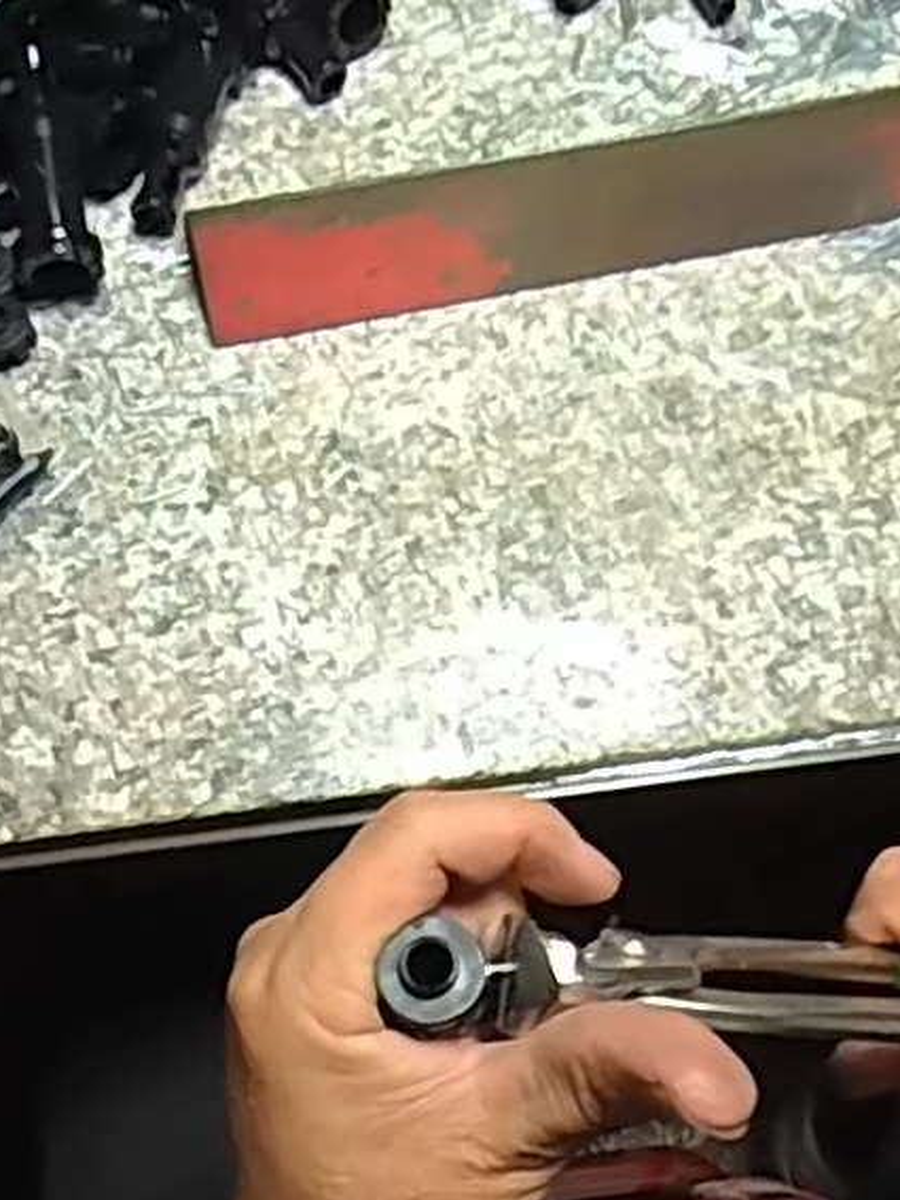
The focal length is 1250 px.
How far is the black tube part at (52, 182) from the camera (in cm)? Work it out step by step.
Opposite edges: (35, 40), (58, 305)
Real span ≈ 7.5 cm
Apparent span = √((58 - 35)² + (305 - 40)²) = 266 px
Distance = focal length × real span / apparent span = 1250 × 7.5 / 266 = 35.2 cm
